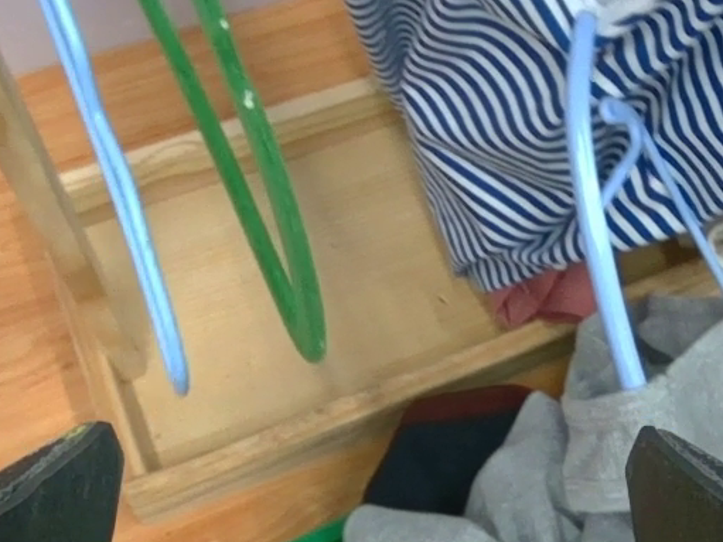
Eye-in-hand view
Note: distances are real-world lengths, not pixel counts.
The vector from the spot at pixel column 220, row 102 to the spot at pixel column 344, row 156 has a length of 11.2 centimetres.
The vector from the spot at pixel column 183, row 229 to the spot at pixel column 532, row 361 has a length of 26.5 centimetres.
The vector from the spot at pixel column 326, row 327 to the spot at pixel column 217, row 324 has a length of 7.5 centimetres.
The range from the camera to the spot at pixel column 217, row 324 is 63.2 centimetres.
